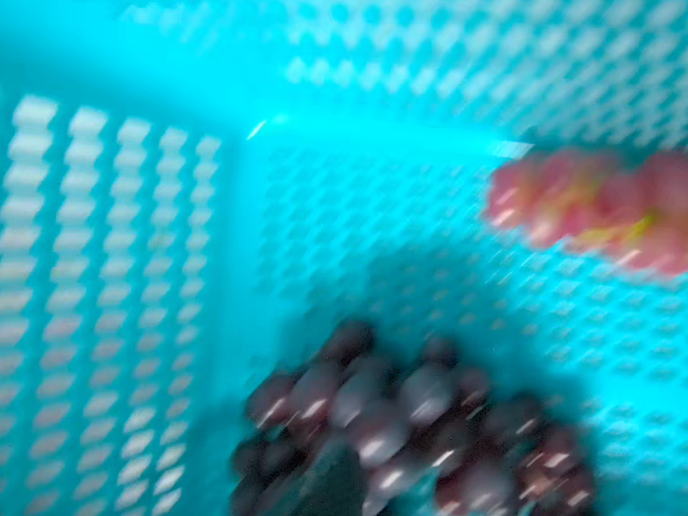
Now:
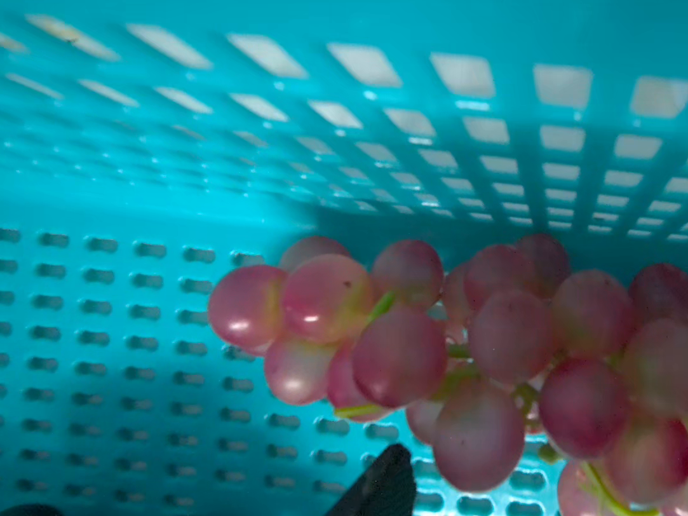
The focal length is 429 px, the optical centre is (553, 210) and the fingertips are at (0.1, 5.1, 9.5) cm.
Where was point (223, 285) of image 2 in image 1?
[494, 176]
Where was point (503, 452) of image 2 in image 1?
[675, 262]
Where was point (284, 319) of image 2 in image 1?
[535, 192]
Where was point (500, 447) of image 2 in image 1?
[673, 258]
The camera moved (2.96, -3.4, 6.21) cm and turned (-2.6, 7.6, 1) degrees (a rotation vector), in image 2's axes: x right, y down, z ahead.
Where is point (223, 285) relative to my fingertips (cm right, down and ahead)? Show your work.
In image 1: (494, 176)
Lens distortion: small
Corrected for the turn = (494, 176) rotated by (2.6, -7.6, -1) degrees = (433, 157)
Disparity in x = 433 - 223 = 210 px
Pixels from centre = 433 - 553 = -120 px
Depth = (focal length * move right - pixels from centre * move ahead) / disparity = (429 * 2.96 - (-120) * 6.21) / 210 = (1269.84 - (-745.2)) / 210 = 2015.04 / 210 = 9.6 cm
Right of the camera = (x - centre x) * depth / focal length = (223 - 553) * 9.6 / 429 = -7.4 cm
Down from the camera = (y - centre y) * depth / focal length = (285 - 210) * 9.6 / 429 = 1.7 cm
From the fingertips = (right, down, depth) - fingertips = (-7.4, 1.7, 9.6) - (0.1, 5.1, 9.5) = (-7.5, -3.4, 0.1) cm
Would closing now pinch that exact spot? no
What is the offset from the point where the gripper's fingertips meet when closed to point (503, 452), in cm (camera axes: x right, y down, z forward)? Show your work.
In image 1: (675, 262)
Lens distortion: small
Corrected for the turn = (675, 262) rotated by (2.6, -7.6, -1) degrees = (616, 240)
Disparity in y = 240 - 452 = -212 px
Pixels from centre = 240 - 210 = 30 px
Depth = (focal length * move down - pixels from centre * move ahead) / disparity = (429 * (-3.4) - 30 * 6.21) / (-212) = (-1458.6 - 186.3) / (-212) = -1644.9 / (-212) = 7.8 cm
Right of the camera ≈ -0.9 cm
Down from the camera ≈ 4.1 cm
From the fingertips = (right, down, depth) - fingertips = (-0.9, 4.1, 7.8) - (0.1, 5.1, 9.5) = (-1.0, -1.0, -1.7) cm
Would closing now pinch that exact spot? maybe
